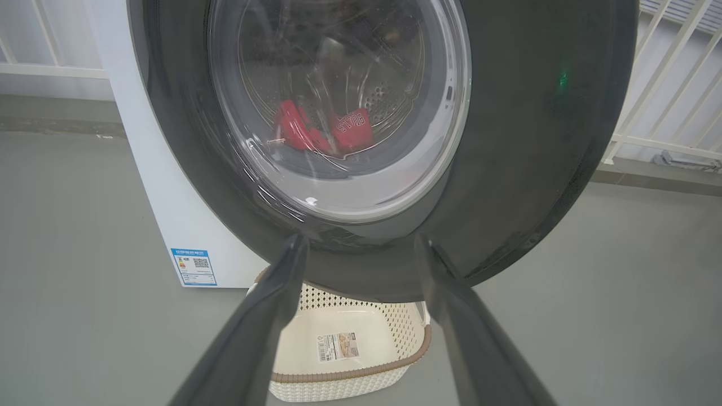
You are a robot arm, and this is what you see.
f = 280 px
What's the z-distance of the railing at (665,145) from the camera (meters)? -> 1.47m
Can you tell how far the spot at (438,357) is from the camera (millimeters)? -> 570mm
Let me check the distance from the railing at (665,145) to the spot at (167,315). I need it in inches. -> 93in
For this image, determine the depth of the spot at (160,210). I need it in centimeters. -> 46cm
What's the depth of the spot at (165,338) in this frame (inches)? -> 19in
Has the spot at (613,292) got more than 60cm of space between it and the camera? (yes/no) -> yes
